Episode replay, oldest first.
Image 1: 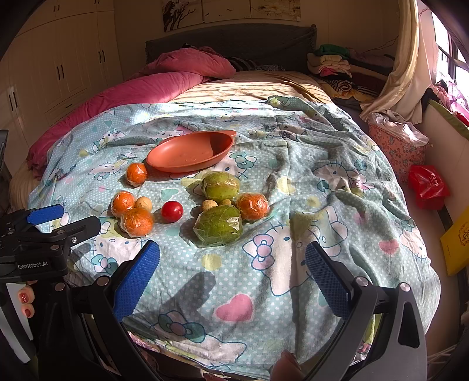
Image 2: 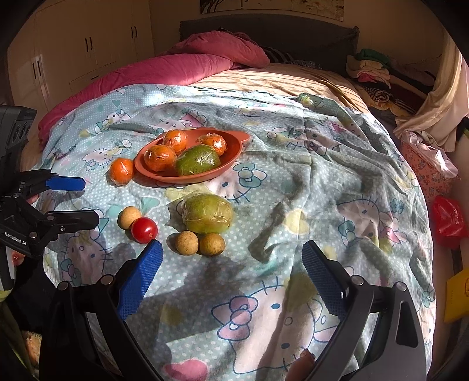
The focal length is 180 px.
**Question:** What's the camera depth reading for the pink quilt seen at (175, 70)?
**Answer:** 556 millimetres

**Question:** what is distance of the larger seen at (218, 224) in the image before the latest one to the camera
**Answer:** 183 millimetres

